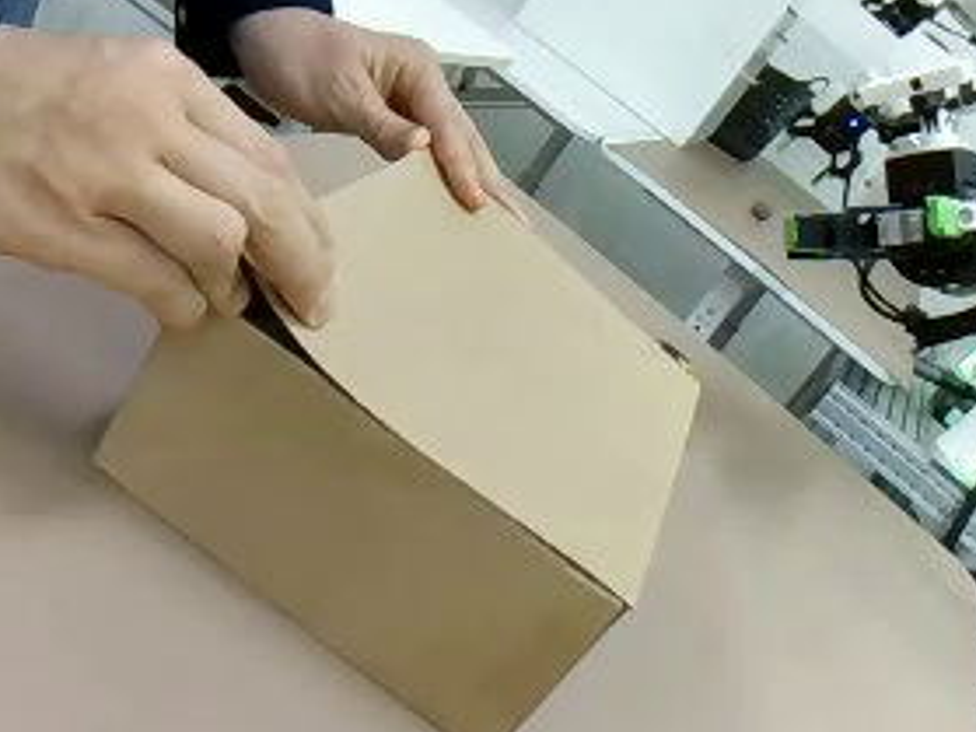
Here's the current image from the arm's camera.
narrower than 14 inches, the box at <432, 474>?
Yes.

